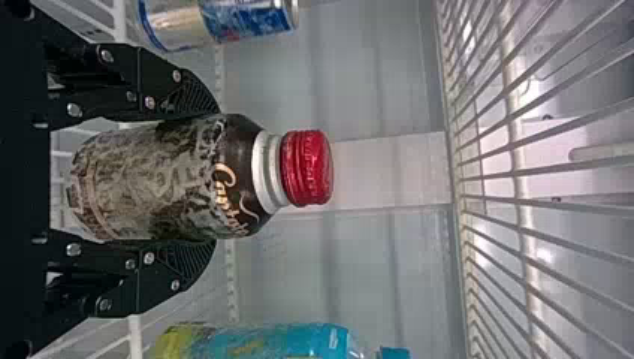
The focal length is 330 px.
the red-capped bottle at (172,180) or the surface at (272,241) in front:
The red-capped bottle at (172,180)
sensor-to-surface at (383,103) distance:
399 mm
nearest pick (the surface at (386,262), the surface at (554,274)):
The surface at (554,274)
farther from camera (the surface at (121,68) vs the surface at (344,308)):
The surface at (344,308)
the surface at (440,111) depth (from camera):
387 mm
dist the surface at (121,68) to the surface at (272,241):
337 mm
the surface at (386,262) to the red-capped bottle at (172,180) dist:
316 mm
